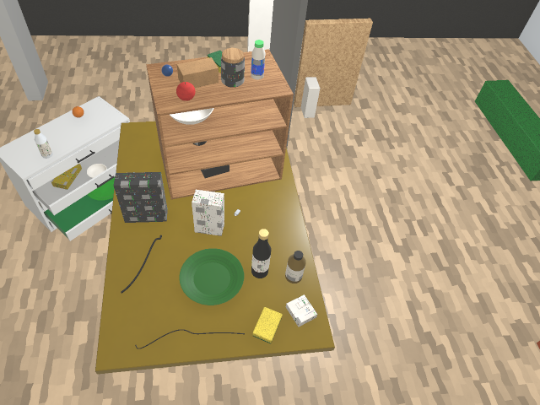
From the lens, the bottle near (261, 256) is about 1.4 m away.
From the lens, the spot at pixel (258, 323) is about 1.4 m away.
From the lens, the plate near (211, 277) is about 1.5 m away.
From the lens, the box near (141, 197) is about 1.5 m away.
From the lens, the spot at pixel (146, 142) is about 1.9 m away.
